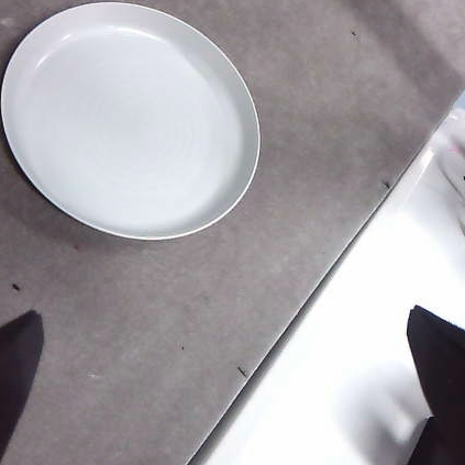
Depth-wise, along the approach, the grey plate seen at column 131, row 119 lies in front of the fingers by 266 millimeters.
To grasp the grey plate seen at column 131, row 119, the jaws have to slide left.
